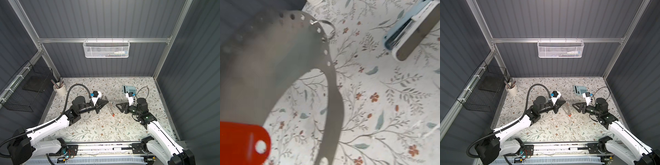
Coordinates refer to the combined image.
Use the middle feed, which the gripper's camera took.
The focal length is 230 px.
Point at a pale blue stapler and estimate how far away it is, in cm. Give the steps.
Location: (415, 29)
Edges: (402, 16), (425, 36)
Apparent size = √((425 - 402)² + (36 - 16)²) = 30 px
Physical size ≈ 4.7 cm
Distance from the camera = focal length · physical size / apparent size = 230 · 4.7 / 30 = 36.0 cm
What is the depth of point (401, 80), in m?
0.357
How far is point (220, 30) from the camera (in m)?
0.696
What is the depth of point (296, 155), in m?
0.446
